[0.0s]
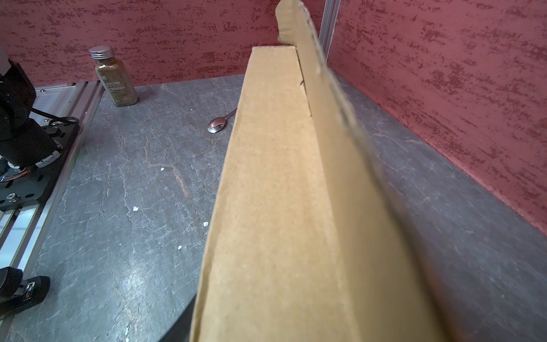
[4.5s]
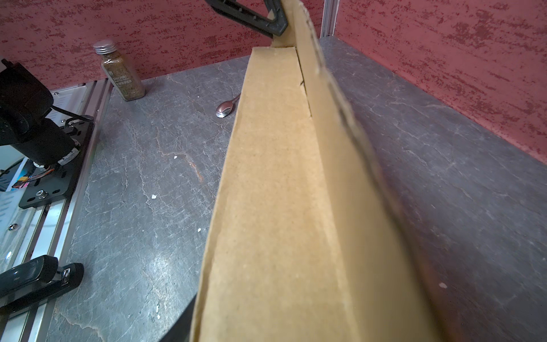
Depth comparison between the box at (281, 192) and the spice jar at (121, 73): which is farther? The spice jar.
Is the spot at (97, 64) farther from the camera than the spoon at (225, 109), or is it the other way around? The spot at (97, 64).
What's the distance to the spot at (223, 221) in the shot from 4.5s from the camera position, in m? Around 0.077 m.
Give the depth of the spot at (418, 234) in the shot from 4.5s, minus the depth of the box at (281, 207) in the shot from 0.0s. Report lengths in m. 0.168 m.
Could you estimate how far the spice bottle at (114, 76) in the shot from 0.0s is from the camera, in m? Around 0.434 m.
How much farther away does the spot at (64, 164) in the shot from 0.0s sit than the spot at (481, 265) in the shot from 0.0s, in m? Around 0.087 m.
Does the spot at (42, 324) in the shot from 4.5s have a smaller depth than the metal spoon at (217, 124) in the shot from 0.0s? Yes.
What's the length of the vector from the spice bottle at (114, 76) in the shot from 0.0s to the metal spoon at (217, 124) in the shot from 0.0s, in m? Around 0.254 m.
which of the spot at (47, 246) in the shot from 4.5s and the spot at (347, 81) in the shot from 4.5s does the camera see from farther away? The spot at (347, 81) in the shot from 4.5s.
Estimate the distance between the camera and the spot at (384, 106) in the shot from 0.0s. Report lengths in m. Around 0.552 m.
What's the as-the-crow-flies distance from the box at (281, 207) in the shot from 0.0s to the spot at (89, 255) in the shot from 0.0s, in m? Around 0.314 m.
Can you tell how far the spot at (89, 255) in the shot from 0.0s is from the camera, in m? Around 0.255 m.
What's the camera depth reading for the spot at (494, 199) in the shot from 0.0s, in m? Around 0.341 m.
